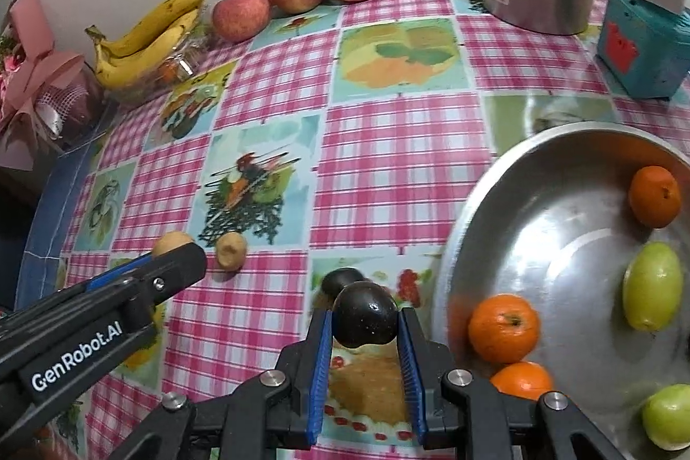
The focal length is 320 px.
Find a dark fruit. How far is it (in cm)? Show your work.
Position in the image: (363, 308)
Opposite edges: (364, 280), (364, 344)
Apparent span = 344 - 280 = 64 px
True span ~ 2.5 cm
Depth = focal length * true span / apparent span = 320 * 2.5 / 64 = 12.5 cm
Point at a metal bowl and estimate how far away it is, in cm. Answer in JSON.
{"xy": [547, 230], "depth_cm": 17.3}
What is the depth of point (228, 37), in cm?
33.5
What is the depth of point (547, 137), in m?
0.160
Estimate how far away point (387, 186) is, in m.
0.212
